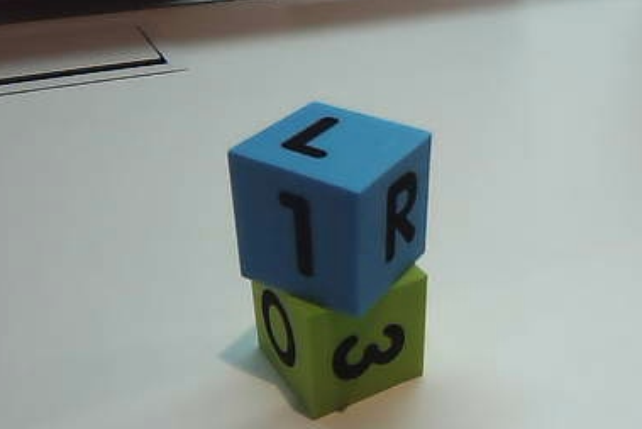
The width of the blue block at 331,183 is three inches.
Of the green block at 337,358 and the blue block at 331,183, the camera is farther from the green block.
